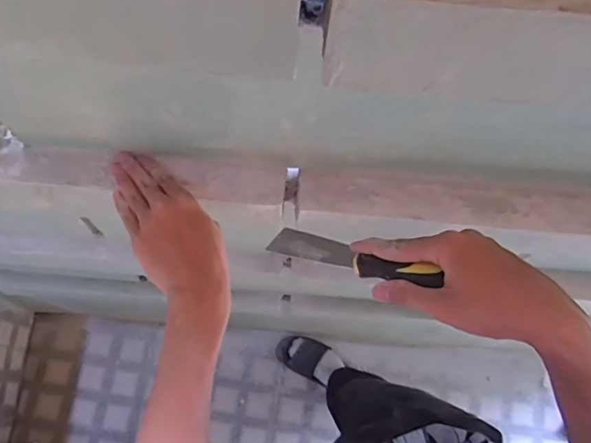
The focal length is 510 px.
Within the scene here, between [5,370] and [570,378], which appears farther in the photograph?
[5,370]

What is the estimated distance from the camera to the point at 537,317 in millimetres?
349

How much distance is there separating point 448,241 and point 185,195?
24.0cm

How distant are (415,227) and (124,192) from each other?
29.7 cm

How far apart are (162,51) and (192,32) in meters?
0.03

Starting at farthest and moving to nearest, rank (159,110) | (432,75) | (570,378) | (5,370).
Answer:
(5,370)
(159,110)
(570,378)
(432,75)

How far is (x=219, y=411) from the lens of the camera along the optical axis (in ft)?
4.86

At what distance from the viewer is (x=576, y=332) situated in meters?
0.34

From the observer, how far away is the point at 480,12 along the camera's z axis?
25.9 cm

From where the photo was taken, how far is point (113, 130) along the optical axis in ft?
1.62

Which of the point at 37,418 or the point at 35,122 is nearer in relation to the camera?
the point at 35,122

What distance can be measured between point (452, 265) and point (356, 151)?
0.17 m

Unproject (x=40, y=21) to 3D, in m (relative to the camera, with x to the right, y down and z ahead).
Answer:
(-0.140, -0.109, 0.292)

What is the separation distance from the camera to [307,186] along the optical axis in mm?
535

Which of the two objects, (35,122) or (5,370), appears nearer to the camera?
(35,122)

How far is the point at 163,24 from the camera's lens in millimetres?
288

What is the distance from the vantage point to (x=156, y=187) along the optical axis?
1.651 feet

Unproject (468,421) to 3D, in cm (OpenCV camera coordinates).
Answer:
(19.9, 23.1, 57.0)

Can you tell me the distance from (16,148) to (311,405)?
1.23 metres

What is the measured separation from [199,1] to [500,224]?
384 millimetres

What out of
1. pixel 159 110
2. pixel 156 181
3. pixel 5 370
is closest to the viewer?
pixel 159 110

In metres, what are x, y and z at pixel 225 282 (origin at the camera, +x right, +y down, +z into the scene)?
(-0.063, 0.056, 0.455)

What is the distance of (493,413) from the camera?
58.79 inches
